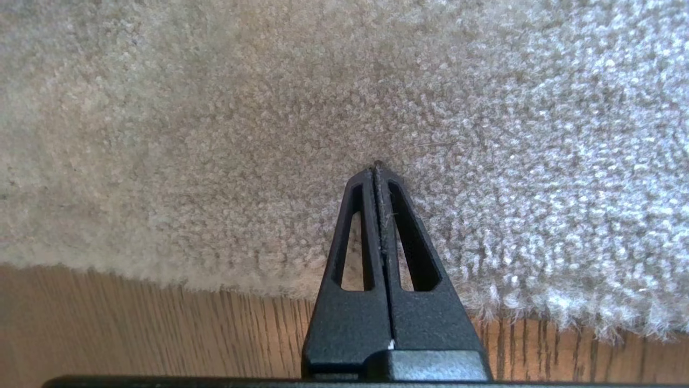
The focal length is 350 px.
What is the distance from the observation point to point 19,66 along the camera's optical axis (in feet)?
0.507

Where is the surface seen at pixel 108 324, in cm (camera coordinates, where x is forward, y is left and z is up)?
(18.5, 12.7, -6.8)

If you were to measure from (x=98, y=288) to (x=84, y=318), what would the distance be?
27mm

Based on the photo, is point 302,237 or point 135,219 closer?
point 302,237

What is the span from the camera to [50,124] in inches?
6.15

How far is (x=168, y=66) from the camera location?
135 millimetres

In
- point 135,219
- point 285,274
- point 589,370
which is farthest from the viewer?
point 135,219

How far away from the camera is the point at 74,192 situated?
16.1cm

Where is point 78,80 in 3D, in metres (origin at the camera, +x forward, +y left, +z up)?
(0.148, 0.114, 0.050)

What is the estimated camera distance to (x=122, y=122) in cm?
14.5

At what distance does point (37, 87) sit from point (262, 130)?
0.367 feet

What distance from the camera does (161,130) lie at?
0.141m

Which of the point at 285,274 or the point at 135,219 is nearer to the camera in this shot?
the point at 285,274

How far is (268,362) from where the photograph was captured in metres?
0.151

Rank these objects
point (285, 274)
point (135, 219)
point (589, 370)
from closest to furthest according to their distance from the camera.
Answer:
point (589, 370), point (285, 274), point (135, 219)

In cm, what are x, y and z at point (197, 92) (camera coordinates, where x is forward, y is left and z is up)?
(13.4, 5.7, 4.0)

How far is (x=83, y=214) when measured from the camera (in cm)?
16.3

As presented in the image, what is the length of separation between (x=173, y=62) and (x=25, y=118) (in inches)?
3.42

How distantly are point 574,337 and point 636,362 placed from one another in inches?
0.62

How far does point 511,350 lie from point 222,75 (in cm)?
13.8

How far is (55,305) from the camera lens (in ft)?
0.650

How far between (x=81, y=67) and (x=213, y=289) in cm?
11.0

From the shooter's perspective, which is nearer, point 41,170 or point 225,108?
point 225,108
